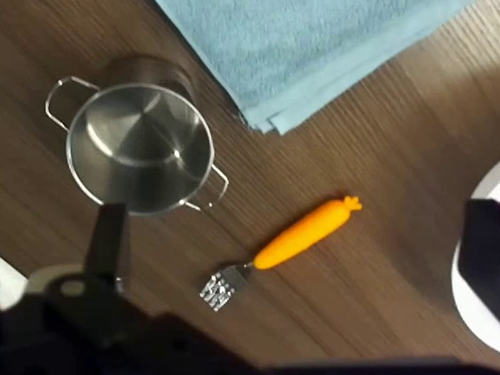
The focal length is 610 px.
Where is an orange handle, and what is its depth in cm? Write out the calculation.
Position in the image: (330, 215)
Edge pixels: (254, 266), (356, 198)
Apparent size = sqrt((356 - 254)^2 + (266 - 198)^2) = 123 px
Actual size ≈ 9.8 cm
Depth = focal length * actual size / apparent size = 610 * 9.8 / 123 = 48.6 cm
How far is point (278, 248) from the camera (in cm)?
49.0
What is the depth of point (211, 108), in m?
0.450
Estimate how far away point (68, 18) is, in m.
0.417
